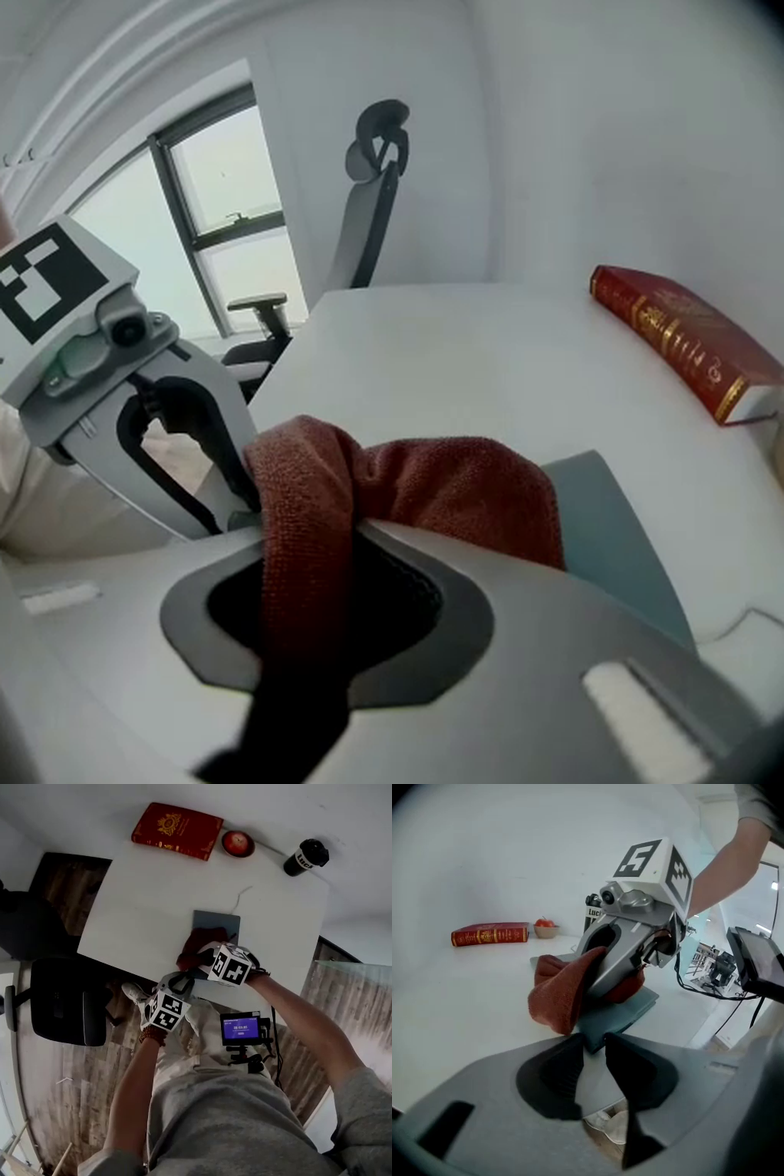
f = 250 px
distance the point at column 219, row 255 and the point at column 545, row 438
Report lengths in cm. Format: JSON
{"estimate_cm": 226.2}
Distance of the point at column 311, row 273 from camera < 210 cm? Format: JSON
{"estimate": true}
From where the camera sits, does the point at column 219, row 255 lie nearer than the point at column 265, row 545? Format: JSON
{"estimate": false}
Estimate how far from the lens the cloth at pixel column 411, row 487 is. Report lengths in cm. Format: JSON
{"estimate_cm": 10.6}
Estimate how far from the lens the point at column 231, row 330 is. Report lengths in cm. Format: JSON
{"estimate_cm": 201.7}
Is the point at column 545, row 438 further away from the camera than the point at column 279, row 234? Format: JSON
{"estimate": false}
